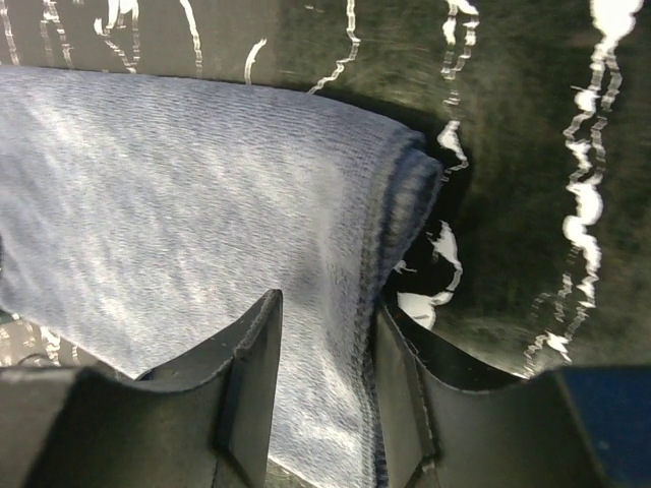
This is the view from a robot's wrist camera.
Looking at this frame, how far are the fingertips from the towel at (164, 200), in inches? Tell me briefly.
roughly 3.4 inches
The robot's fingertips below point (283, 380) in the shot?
no
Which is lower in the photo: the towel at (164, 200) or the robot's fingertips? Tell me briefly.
In the photo, the robot's fingertips appear lower than the towel at (164, 200).
